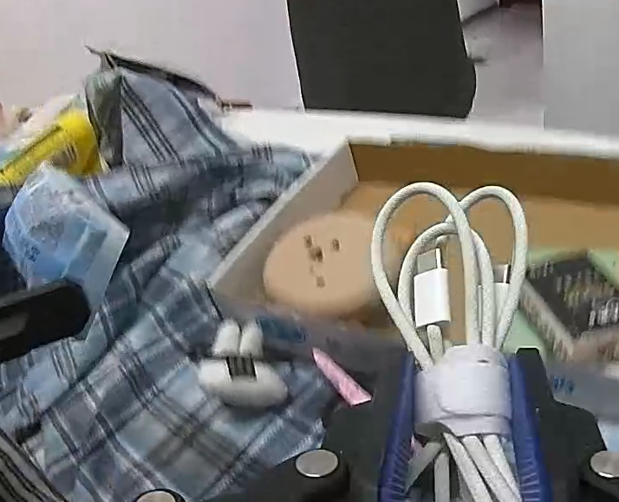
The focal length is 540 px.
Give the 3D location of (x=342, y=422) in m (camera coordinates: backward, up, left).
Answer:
(-0.097, -0.032, -0.005)

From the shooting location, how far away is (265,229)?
0.343 meters

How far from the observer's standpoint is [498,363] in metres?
0.110

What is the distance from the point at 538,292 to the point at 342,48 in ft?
3.215

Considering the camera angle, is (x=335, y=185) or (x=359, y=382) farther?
(x=335, y=185)

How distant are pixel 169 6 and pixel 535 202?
181.8 cm

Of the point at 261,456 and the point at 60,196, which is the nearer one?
the point at 60,196

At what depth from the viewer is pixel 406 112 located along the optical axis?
1207mm

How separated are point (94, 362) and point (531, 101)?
8.054 feet

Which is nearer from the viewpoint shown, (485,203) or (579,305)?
(579,305)

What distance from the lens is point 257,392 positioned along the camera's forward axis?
266 mm

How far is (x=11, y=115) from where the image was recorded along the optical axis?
62.5 centimetres

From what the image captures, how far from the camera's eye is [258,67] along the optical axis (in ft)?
7.287

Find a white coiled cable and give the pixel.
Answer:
(465, 396)

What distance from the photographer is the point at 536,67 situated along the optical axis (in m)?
2.673

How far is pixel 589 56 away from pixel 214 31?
142.2 cm

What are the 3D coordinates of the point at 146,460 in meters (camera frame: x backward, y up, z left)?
(-0.264, -0.111, 0.093)

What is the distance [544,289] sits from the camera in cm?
24.7
